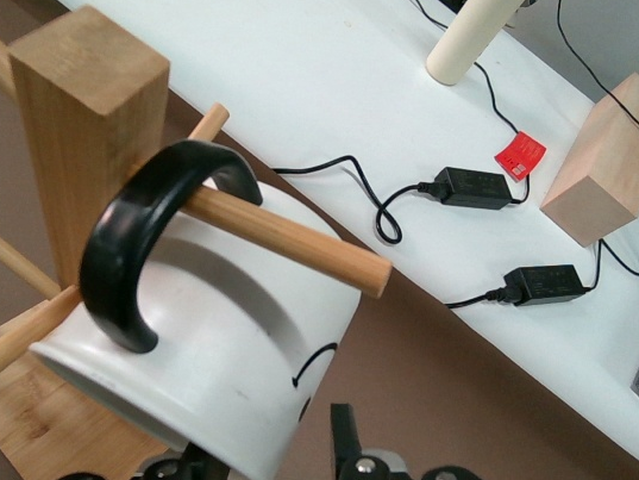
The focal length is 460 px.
Operator: What is the distance between the wooden block seen at [608, 162] and the point at [187, 425], measured point to point? Reply in plain English.
Robot: A string stretched from the wooden block seen at [608, 162] to the point at [187, 425] would measure 76.5 cm.
Operator: Say the depth of the wooden block seen at [608, 162]. Reply in plain English.
Robot: The camera is separated from the wooden block seen at [608, 162] by 70.0 cm.
Operator: What distance is the point at [66, 45] from the camera at? Reply in plain English.
Robot: From where the picture was taken, the point at [66, 45] is about 10.3 cm away.
Operator: Any idea how far the point at [171, 251] is from the point at [66, 45]? Reply in plain English.
Robot: The 3D distance between the point at [171, 251] and the point at [66, 45] comes to 6.2 cm.
Operator: what is distance of the point at [580, 320] to the camera
Reply in plain English.
Robot: The distance from the camera to the point at [580, 320] is 64.7 cm.
